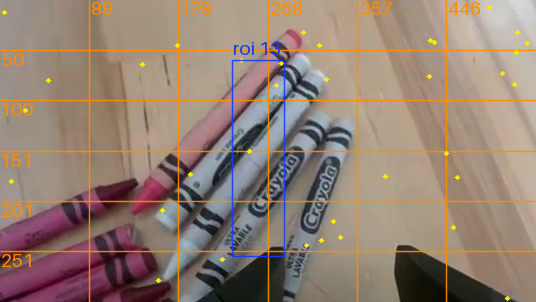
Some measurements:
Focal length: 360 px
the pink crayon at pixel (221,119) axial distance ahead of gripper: 35 mm
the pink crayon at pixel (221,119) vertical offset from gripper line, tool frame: 37 mm up
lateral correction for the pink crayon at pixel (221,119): left
